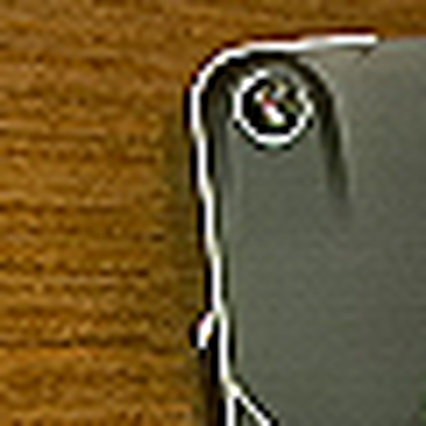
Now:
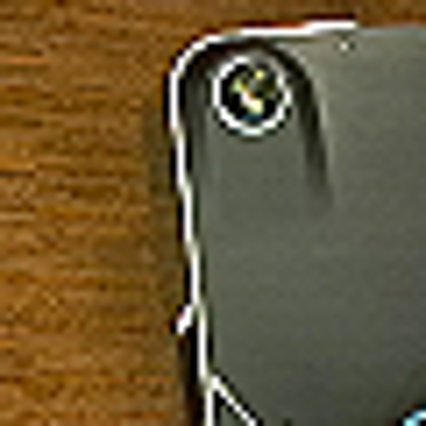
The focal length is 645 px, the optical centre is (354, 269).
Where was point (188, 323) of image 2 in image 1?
[209, 330]
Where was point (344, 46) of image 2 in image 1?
[365, 59]
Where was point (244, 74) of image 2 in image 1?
[266, 88]
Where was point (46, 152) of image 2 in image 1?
[66, 161]
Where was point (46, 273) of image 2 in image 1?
[65, 280]
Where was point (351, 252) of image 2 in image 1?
[370, 261]
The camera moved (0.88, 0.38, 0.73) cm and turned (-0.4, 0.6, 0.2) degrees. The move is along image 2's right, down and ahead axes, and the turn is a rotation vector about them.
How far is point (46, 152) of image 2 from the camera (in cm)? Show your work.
Same point in image 1: (66, 161)
Lens distortion: small
With the camera's turn undone = (66, 161) rotated by (0.4, -0.6, -0.2) degrees = (57, 157)
Shift in x = 57 - 46 = 11 px
Pixels from centre = 57 - 354 = -297 px
Depth = (focal length × move right - pixels from centre × move ahead) / shift = (645 × 0.88 - (-297) × 0.73) / 11 = (567.6 - (-216.81)) / 11 = 784.41 / 11 = 71.3 cm
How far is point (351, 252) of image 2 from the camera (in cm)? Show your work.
Same point in image 1: (370, 261)
Lens distortion: small
With the camera's turn undone = (370, 261) rotated by (0.4, -0.6, -0.2) degrees = (363, 256)
Shift in x = 363 - 351 = 12 px
Pixels from centre = 363 - 354 = 9 px
Depth = (focal length × move right - pixels from centre × move ahead) / shift = (645 × 0.88 - 9 × 0.73) / 12 = (567.6 - 6.57) / 12 = 561.03 / 12 = 46.8 cm
